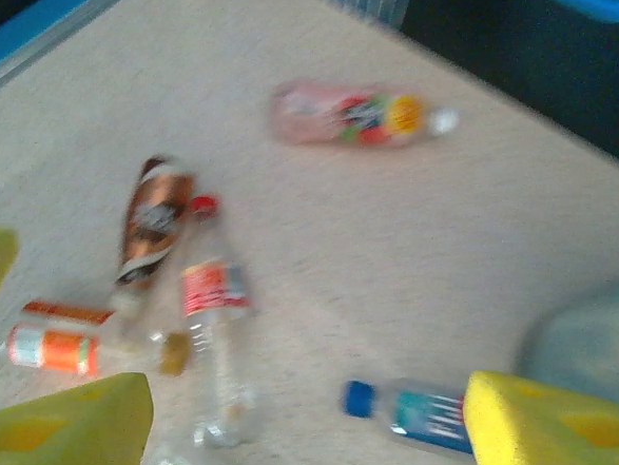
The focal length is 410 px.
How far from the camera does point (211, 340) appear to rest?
41.6cm

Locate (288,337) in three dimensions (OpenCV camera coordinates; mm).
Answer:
(-22, 108, 422)

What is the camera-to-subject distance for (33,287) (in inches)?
16.96

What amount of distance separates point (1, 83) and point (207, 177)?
31.9 cm

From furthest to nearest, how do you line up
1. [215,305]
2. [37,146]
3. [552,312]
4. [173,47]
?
[173,47] > [37,146] > [552,312] > [215,305]

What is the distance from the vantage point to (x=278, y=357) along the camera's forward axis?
413 millimetres

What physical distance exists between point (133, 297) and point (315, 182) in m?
0.238

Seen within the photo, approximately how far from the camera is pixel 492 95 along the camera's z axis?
0.555 m

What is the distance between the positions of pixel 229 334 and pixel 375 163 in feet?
0.864

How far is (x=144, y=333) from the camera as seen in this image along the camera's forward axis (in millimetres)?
417

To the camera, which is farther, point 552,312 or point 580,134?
point 580,134

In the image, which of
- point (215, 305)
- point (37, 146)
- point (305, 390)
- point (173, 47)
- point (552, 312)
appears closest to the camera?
point (215, 305)

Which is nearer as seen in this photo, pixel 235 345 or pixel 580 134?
pixel 235 345

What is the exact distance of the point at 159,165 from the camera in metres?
0.423

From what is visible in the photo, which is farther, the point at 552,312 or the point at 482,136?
the point at 482,136

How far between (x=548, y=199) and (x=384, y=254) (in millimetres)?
215

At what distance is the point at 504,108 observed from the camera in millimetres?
547

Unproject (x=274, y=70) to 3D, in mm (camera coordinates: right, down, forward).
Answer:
(-47, -219, 557)

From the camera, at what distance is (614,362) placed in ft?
0.903

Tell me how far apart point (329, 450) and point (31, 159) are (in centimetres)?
47.4

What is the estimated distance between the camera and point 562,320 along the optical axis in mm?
370

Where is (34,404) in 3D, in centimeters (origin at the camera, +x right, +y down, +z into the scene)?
(-5.0, 3.1, 7.3)
